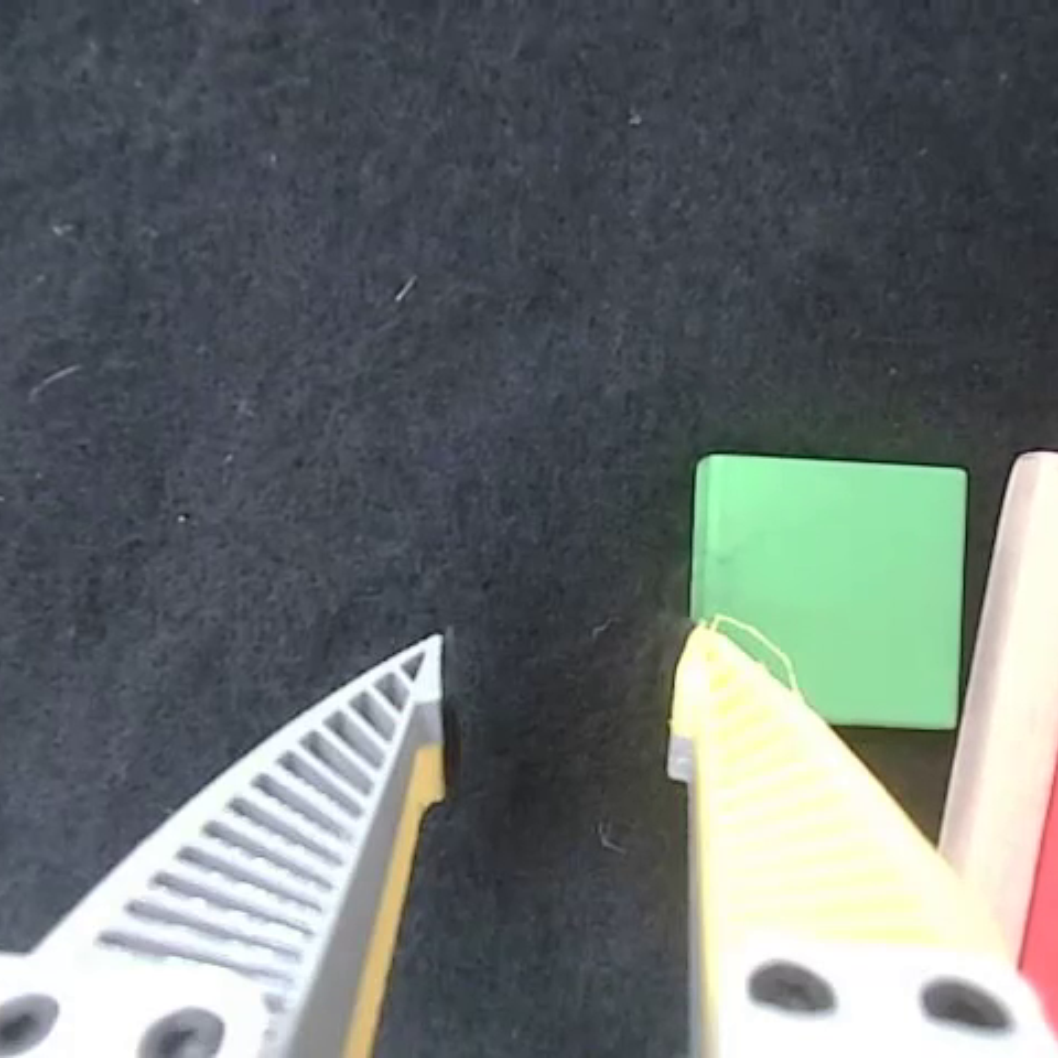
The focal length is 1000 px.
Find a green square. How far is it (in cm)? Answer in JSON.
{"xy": [834, 585], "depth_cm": 13.1}
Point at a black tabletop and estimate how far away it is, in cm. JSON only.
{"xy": [162, 267], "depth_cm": 13.8}
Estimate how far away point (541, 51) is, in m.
0.14
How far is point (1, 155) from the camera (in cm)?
13.8
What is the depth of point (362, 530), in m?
0.14
